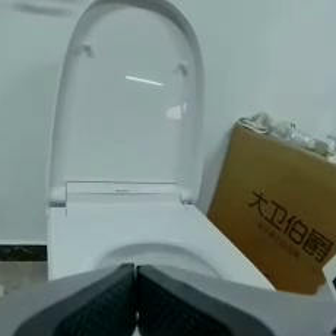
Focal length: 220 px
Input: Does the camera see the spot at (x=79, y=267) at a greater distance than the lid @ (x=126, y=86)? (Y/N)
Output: N.
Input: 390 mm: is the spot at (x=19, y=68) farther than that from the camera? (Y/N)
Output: Y.
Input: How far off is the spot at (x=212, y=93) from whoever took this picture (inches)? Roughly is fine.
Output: 34 in.
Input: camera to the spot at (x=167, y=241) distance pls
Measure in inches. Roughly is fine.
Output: 18 in.
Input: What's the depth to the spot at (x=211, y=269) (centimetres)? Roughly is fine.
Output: 42 cm.
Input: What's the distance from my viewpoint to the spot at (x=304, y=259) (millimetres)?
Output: 648 mm.
